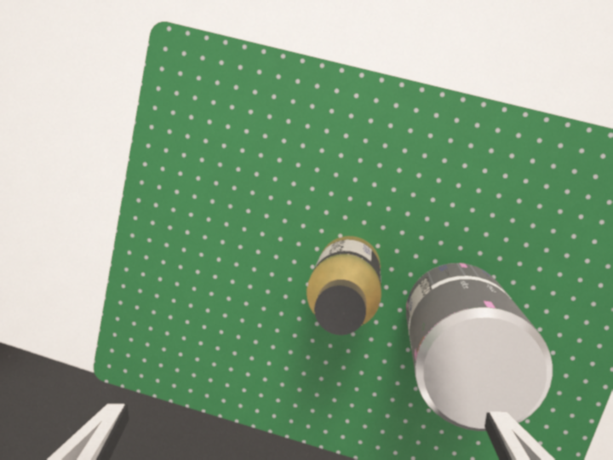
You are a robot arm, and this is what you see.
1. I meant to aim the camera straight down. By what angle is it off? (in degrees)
Roughly 13 degrees.
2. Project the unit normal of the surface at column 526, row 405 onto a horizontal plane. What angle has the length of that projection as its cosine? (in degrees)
Roughly 89 degrees.
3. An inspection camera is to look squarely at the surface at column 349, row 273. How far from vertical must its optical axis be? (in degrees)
Roughly 63 degrees.
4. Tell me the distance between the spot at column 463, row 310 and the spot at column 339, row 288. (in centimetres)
Roughly 7.0 centimetres.
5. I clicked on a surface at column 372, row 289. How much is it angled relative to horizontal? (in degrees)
Roughly 63 degrees.
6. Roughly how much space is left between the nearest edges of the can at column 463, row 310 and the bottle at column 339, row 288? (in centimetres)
Roughly 2.6 centimetres.
